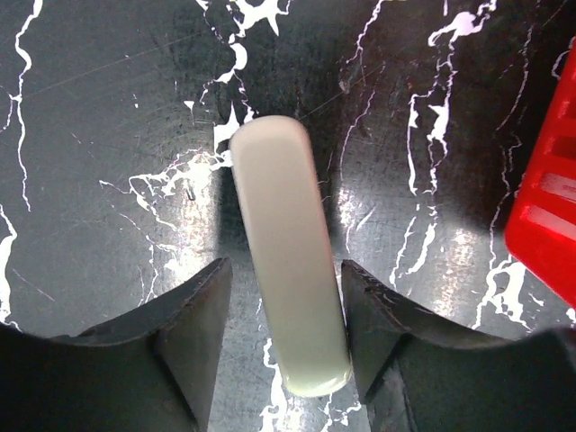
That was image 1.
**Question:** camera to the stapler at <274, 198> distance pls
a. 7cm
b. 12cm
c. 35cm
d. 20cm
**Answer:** b

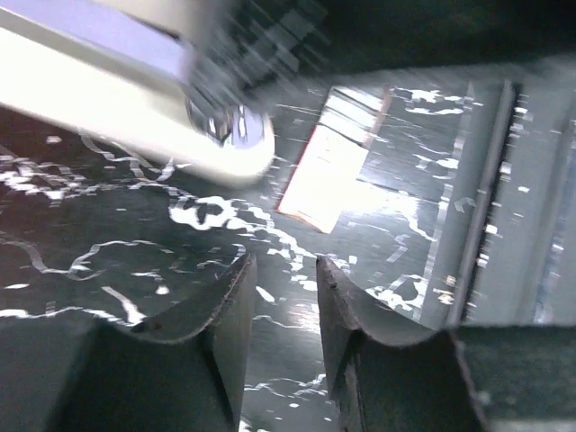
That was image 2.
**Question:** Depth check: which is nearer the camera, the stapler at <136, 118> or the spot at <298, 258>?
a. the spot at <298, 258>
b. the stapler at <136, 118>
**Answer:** b

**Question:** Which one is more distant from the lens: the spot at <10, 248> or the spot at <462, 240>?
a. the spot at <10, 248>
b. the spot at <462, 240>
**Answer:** b

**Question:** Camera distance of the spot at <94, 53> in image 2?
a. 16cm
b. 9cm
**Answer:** b

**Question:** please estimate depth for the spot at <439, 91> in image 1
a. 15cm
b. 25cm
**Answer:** a

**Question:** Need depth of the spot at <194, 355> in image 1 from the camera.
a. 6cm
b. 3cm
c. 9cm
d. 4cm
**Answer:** c

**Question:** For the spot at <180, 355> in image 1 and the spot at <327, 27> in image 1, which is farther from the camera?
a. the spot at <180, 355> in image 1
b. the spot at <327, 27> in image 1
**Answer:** b

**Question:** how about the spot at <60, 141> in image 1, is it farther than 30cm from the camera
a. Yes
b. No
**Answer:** b

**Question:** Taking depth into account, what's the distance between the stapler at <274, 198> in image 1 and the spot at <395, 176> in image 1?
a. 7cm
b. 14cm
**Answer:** a

